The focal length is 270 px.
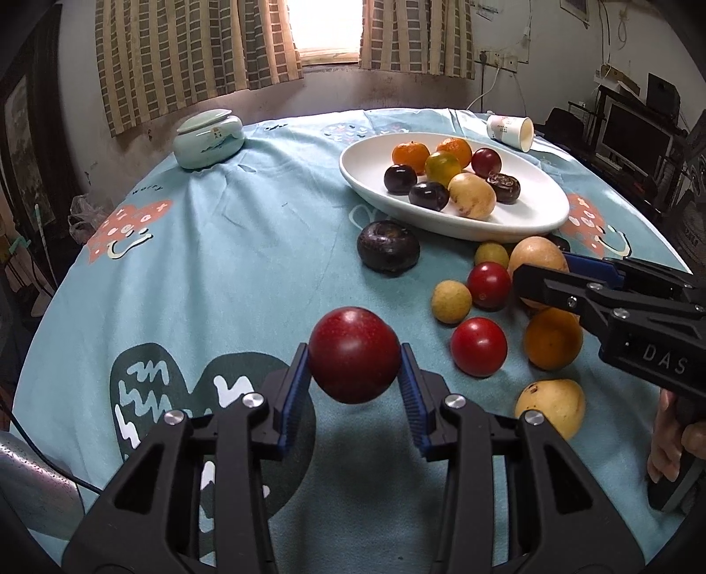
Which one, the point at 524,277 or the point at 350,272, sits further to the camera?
the point at 350,272

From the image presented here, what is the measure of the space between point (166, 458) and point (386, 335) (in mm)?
89

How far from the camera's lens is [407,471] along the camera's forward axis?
3.98 inches

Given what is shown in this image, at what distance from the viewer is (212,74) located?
65.9 cm

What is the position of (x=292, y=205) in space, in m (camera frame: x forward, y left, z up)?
(0.264, 0.061, 0.075)

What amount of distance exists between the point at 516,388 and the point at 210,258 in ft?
0.802

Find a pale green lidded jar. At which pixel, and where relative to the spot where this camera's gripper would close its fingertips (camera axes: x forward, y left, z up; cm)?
(208, 138), offset (22.8, 23.7, 26.7)

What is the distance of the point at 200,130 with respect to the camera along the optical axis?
0.350 m

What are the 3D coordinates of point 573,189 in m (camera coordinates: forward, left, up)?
(0.295, -0.338, 0.138)

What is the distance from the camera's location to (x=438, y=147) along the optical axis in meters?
0.296

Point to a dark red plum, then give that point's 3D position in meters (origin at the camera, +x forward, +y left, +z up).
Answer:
(354,355), at (0.096, -0.001, -0.028)

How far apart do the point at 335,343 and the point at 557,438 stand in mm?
84

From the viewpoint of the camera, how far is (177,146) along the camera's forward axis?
1.176 ft

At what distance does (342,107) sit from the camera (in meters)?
0.940

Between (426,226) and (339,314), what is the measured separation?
0.122 metres

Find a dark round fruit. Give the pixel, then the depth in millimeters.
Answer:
(387, 248), 181 millimeters

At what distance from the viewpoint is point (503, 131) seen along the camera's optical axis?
15.86 inches

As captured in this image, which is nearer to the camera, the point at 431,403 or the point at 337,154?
the point at 431,403

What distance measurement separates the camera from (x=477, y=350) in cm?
12.4
